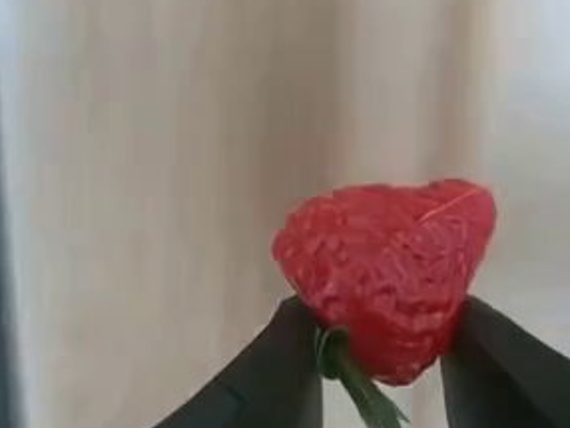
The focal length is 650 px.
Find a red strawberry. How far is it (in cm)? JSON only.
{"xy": [385, 277], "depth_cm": 9.2}
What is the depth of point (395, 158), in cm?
13.0
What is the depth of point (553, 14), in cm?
11.8
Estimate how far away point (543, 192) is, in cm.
12.7
